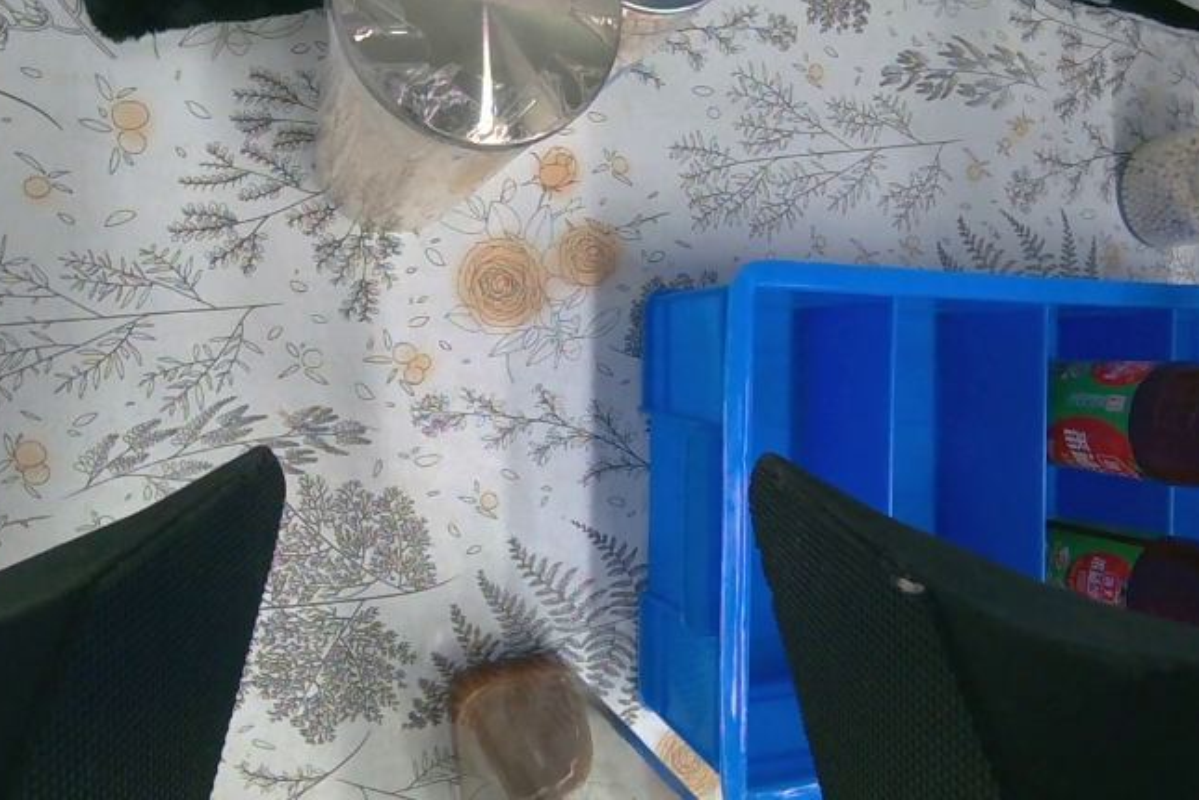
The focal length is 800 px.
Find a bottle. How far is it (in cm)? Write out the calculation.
Pixel: (1179, 423)
Edges: (1179, 485), (1184, 362)
Size in pixels = sqrt((1184 - 1179)^2 + (485 - 362)^2) = 123 px
Actual size ≈ 5.0 cm
Distance = focal length * actual size / size in pixels = 800 * 5.0 / 123 = 32.5 cm
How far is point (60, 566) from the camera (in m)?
0.09
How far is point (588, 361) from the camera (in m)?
0.35
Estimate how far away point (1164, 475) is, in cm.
32.6
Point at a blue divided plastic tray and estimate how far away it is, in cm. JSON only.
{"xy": [863, 371], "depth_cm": 34.0}
